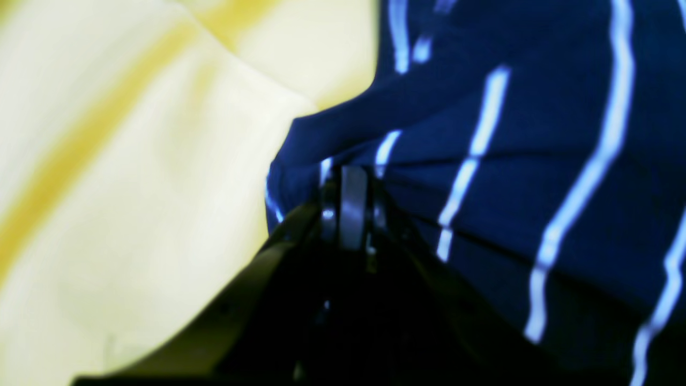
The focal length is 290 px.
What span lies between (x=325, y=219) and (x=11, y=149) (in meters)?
0.161

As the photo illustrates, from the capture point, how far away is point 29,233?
13.3 centimetres

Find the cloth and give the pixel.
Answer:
(509, 161)

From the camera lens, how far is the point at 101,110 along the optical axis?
138 millimetres

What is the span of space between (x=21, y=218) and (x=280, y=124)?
129 millimetres

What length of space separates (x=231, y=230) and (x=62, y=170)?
8.8 cm

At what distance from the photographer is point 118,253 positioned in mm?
131

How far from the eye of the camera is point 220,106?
13.8cm

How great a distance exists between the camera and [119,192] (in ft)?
0.442

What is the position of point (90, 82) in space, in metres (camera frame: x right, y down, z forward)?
(-0.126, -0.055, 0.140)

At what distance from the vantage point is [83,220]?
0.134 m

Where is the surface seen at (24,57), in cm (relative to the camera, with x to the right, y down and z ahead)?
(-16.6, -7.1, 14.5)

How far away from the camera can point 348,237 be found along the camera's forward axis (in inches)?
3.80

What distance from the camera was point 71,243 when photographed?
0.434 ft

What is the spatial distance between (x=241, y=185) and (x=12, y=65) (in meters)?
0.139
